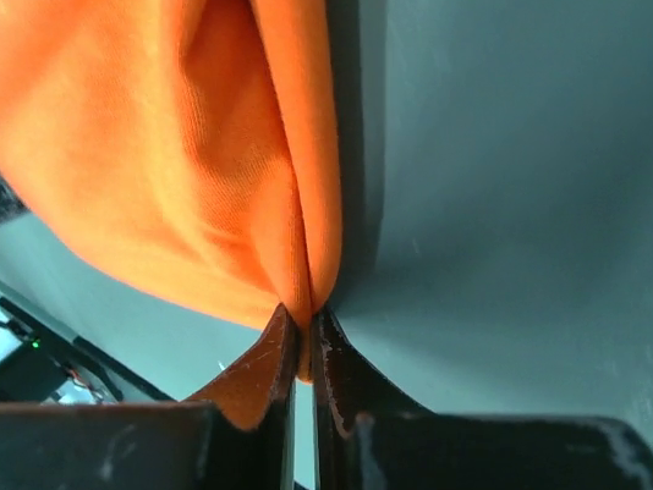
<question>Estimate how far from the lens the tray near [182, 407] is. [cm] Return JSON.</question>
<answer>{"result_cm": null}</answer>
<question>Give a pixel on the cloth, and its distance along the optical axis in cm. Return JSON.</question>
<answer>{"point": [173, 133], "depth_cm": 11.0}</answer>
